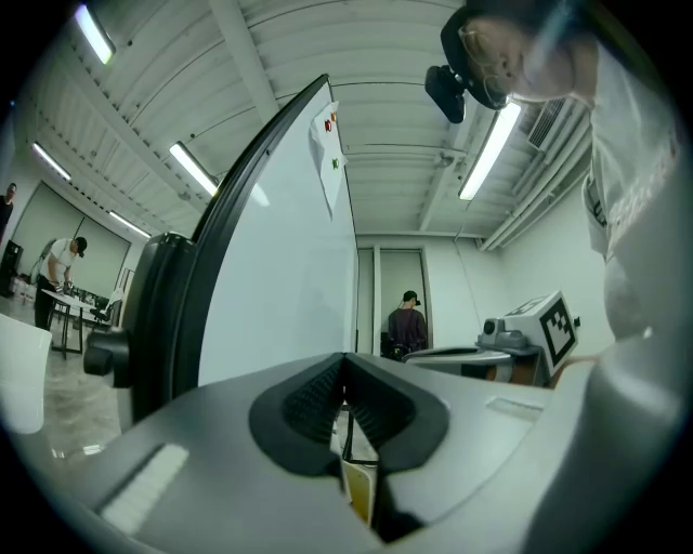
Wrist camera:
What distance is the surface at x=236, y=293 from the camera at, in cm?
9.7 cm

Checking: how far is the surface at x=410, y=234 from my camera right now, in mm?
2411 mm

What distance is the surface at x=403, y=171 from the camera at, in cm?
161.6 cm

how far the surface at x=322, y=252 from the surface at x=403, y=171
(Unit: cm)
188.7 cm

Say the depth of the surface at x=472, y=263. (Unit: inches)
87.5 in

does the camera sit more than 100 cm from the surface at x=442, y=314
Yes

